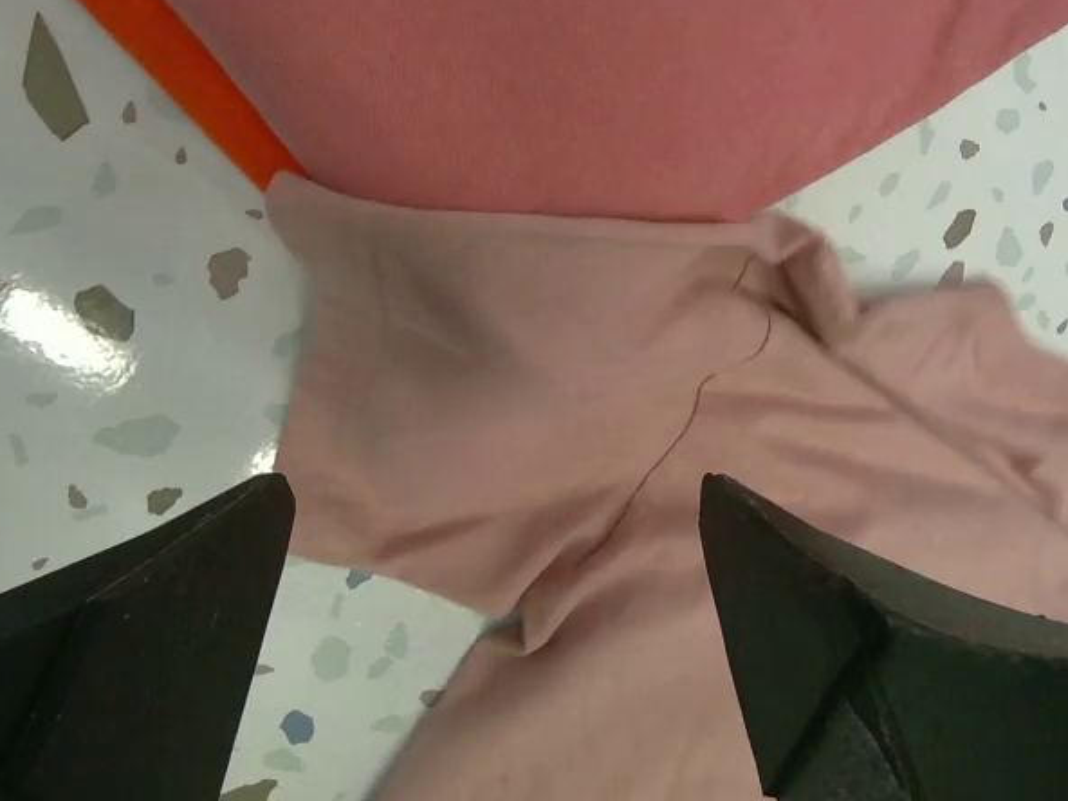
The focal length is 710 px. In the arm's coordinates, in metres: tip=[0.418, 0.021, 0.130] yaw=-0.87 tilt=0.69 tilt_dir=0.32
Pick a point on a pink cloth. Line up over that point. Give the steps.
Pink cloth: at (666, 78)
Where the gripper would land: (419, 388)
Offset right in the picture ≈ 0.051 m
Offset up in the picture ≈ 0.090 m
Picture right, in the arm's axes = (cos(yaw), sin(yaw)) = (cos(-0.87), sin(-0.87)) = (0.645, -0.764)
Picture up, in the arm's axes = (-sin(yaw), cos(yaw)) = (0.764, 0.645)
Move = offset right × picture right + offset up × picture up = 0.051 × (0.645, -0.764) + 0.090 × (0.764, 0.645) = (0.102, 0.019) m
Target = tip + move = (0.418, 0.021) + (0.102, 0.019) = (0.520, 0.040) m
Distance to move = √(0.102² + 0.019²) = 0.104 m
Lined up to begin with (within 0.02 m)? 0.104 ≥ 0.02, so no
